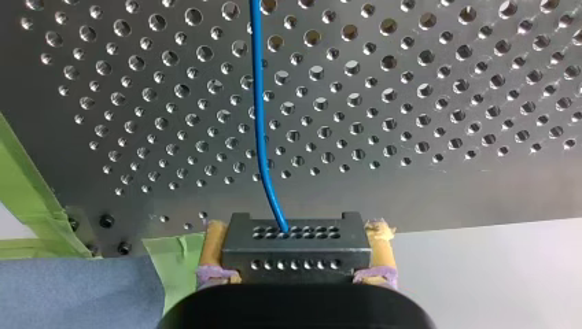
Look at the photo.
Query: am i right that the black connector block at pixel <294, 237> is further from camera than the surface at <176, 236>
Return a boolean.
Result: false
Query: How far is the surface at <240, 269> from where the picture was taken (mm)?
Result: I'd say 103mm.
Query: Estimate depth: the surface at <3, 200>. [mm]
Result: 298mm.
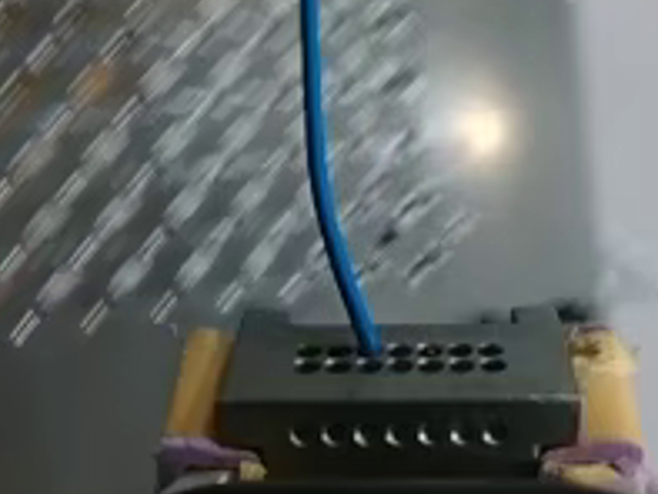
Query: How far is the surface at <95, 288> from where the picture was taken (mm)?
Result: I'd say 305mm.
Query: Estimate depth: the surface at <549, 118>. [mm]
Result: 321mm.
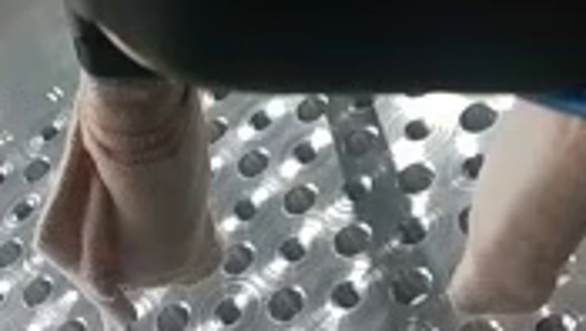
Query: How far is the surface at <272, 135> from where the picture was taken (mm)?
Result: I'd say 252mm.
Query: Estimate depth: the surface at <346, 229>. [mm]
Result: 222mm.
